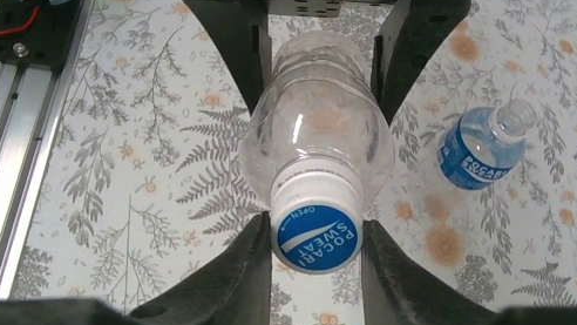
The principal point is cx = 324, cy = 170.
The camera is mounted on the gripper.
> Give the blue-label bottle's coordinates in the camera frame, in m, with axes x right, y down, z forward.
(0.125, -0.014, 0.375)
